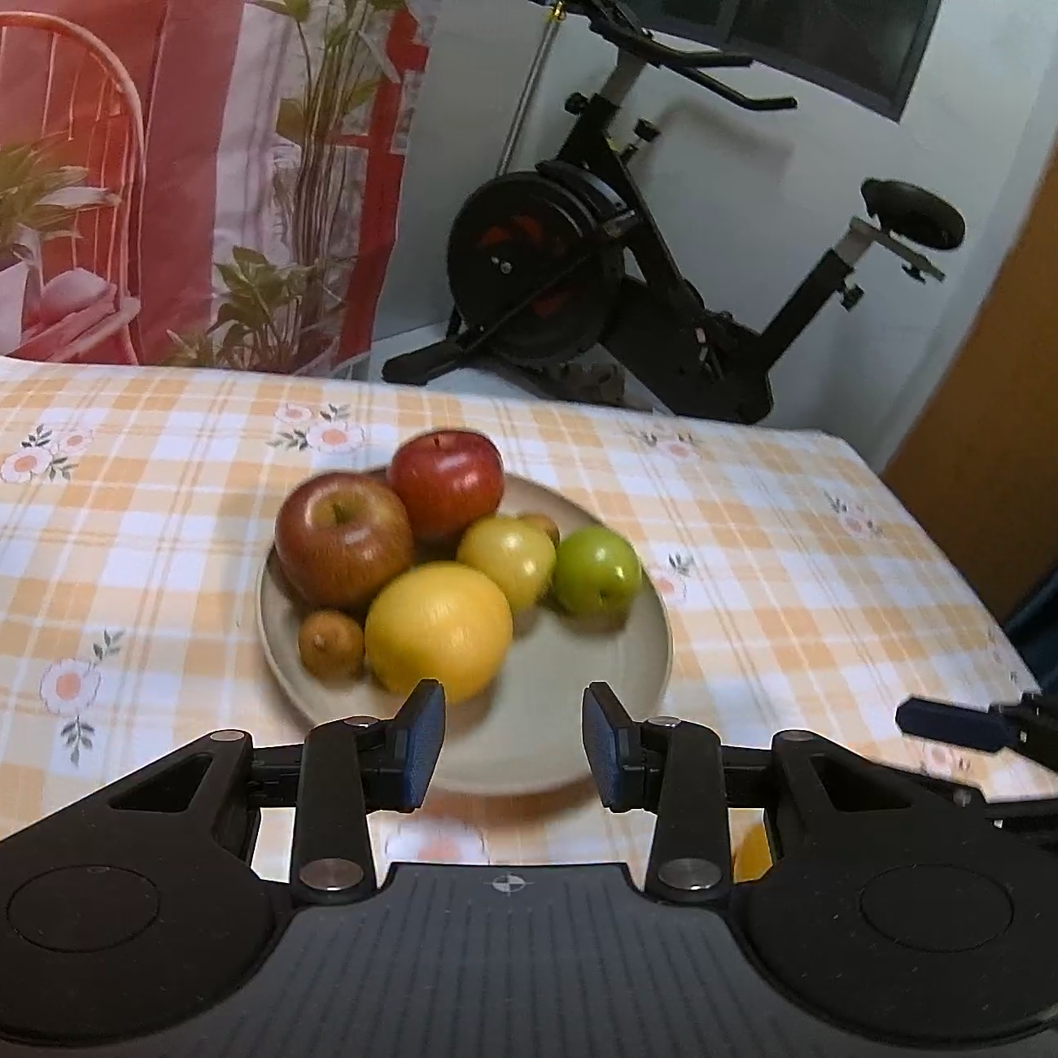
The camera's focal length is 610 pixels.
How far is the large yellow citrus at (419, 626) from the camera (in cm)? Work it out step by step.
True size ≈ 5.8 cm
Endpoints: (366, 618), (510, 642)
Size in the image = √((510 − 366)² + (642 − 618)²) = 146 px
Depth = focal length × true size / size in the image = 610 × 5.8 / 146 = 24.2 cm
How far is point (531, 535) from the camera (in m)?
0.287
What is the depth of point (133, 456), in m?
0.326
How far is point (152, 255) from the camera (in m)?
0.539
